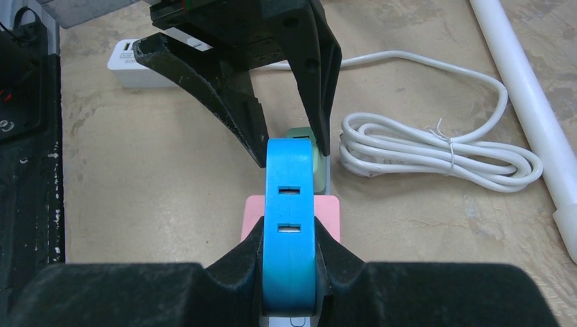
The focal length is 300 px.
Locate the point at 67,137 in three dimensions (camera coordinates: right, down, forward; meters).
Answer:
(-0.256, -0.034, 0.331)

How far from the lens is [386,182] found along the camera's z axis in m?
0.28

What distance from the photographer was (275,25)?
5.40 inches

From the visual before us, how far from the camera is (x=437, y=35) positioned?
0.35 metres

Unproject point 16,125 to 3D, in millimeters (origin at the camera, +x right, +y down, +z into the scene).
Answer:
(-314, -48, 331)

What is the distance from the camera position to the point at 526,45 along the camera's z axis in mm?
333

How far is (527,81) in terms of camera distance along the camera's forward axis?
0.28m

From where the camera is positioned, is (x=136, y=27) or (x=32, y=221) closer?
(x=32, y=221)

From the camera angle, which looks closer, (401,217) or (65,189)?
(401,217)

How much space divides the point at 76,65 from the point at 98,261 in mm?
270

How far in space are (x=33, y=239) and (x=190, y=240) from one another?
0.501 ft

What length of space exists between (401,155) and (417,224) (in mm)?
64

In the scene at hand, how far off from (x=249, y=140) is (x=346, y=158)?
0.281 ft

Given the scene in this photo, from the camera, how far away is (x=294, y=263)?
91 mm

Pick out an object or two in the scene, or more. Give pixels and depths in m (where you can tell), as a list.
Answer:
- blue plug [290,204]: 0.098 m
- pink socket cube [253,216]
- coiled white cable [435,153]

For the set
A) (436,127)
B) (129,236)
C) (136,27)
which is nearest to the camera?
(129,236)

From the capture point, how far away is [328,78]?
208 mm

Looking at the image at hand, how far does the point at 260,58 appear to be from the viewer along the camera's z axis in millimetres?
211
